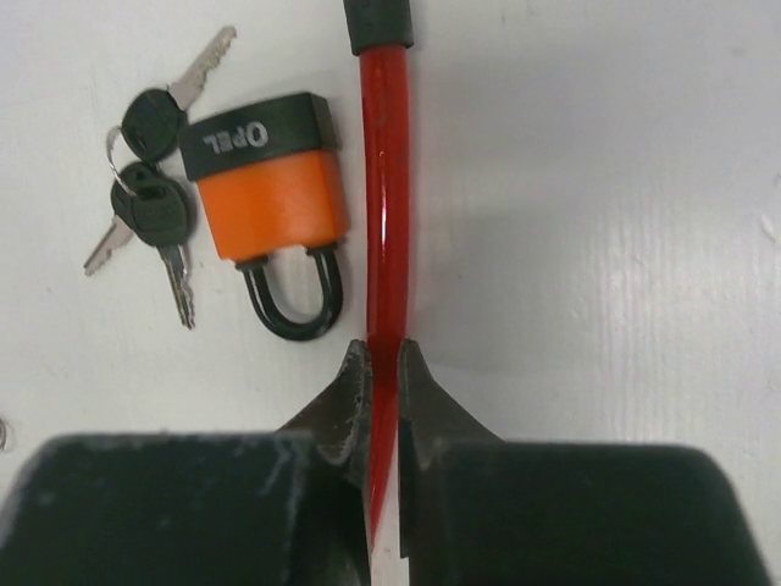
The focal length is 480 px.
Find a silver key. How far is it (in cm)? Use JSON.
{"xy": [186, 90], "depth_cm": 16.1}
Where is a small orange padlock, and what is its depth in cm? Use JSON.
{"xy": [261, 164], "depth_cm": 13.6}
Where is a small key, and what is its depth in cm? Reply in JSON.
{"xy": [153, 121], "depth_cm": 16.0}
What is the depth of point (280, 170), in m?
0.136
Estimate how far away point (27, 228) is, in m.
0.191
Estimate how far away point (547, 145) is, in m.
0.133
